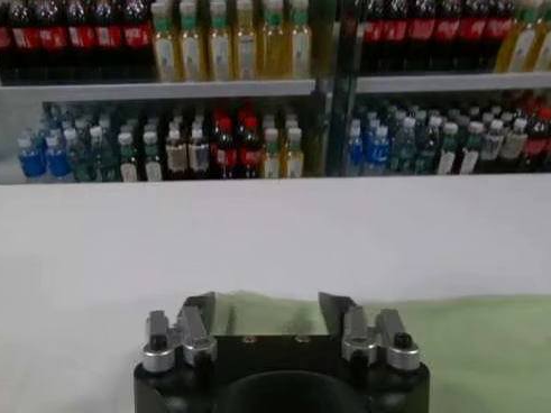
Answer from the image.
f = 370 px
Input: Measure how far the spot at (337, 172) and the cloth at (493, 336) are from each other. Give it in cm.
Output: Best guess: 91.4 centimetres.
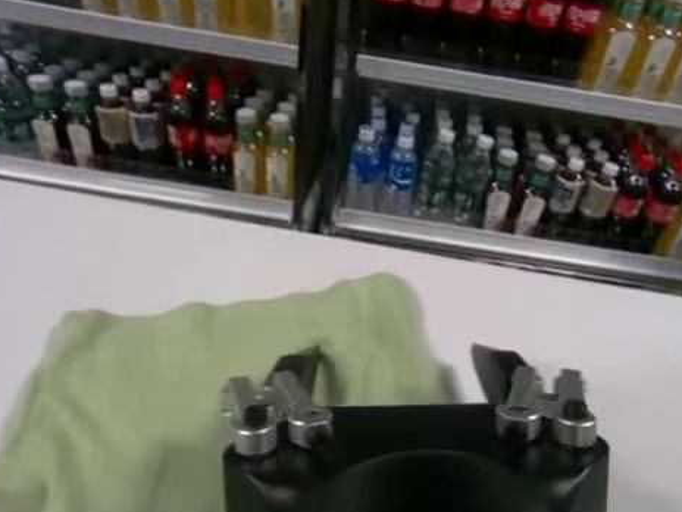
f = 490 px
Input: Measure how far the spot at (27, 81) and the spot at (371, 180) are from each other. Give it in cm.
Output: Best guess: 75.2 centimetres.
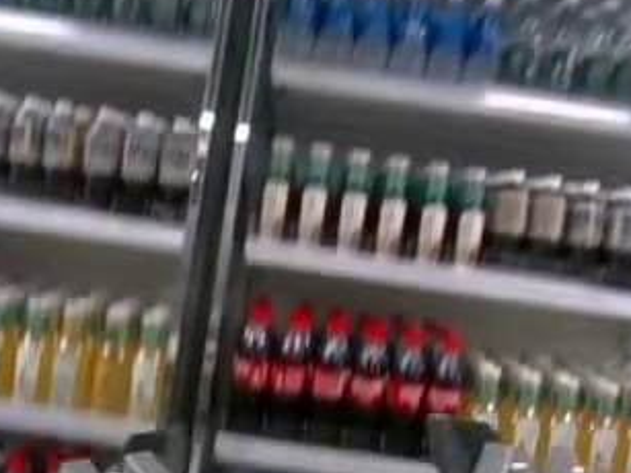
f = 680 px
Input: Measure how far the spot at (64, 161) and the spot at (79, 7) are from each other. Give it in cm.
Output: Best guess: 31.3 centimetres.
